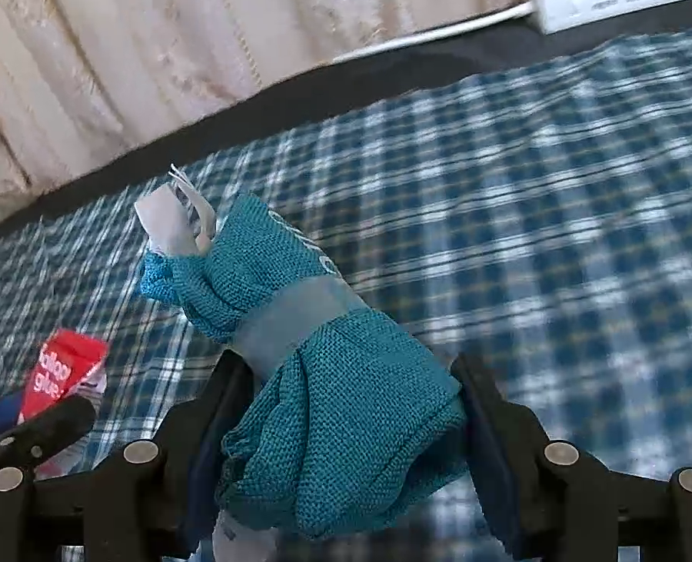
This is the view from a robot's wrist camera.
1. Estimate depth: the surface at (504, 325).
199 mm
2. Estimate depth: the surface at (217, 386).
98 mm
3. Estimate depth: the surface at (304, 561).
165 mm
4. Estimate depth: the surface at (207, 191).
365 mm
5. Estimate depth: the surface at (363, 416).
88 mm
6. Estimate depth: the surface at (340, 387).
91 mm
